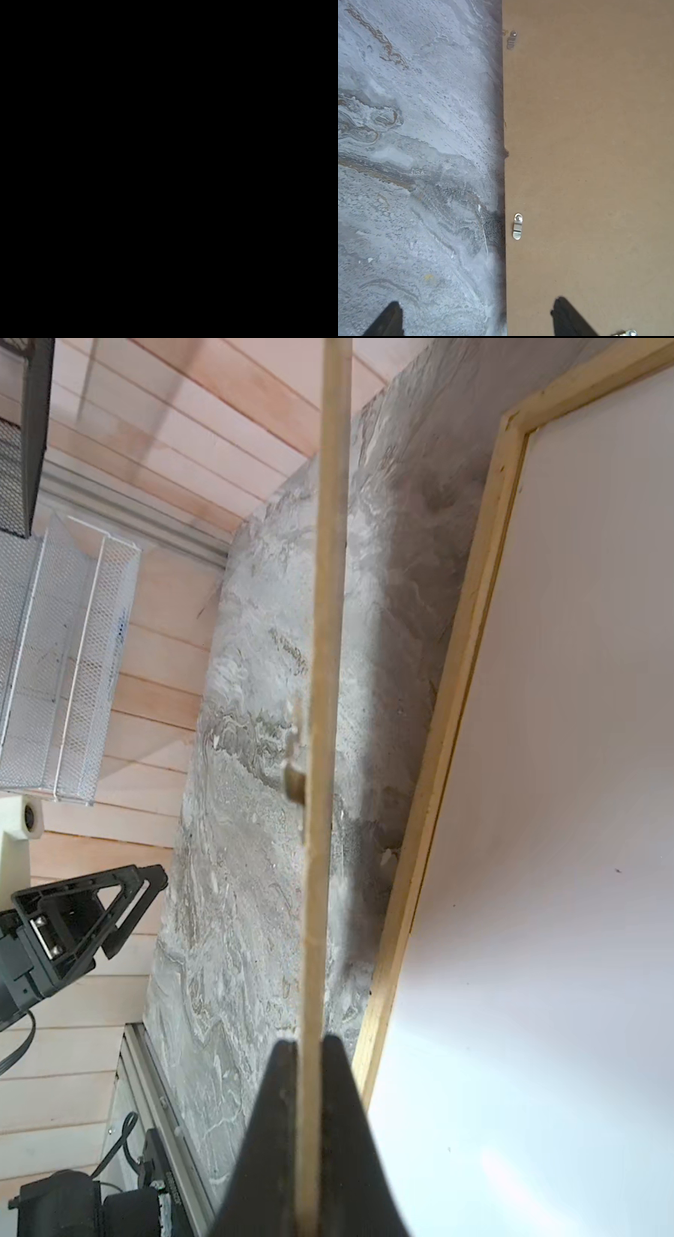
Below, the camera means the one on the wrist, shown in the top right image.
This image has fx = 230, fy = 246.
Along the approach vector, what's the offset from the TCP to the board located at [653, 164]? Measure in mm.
140 mm.
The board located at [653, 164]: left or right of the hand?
Right.
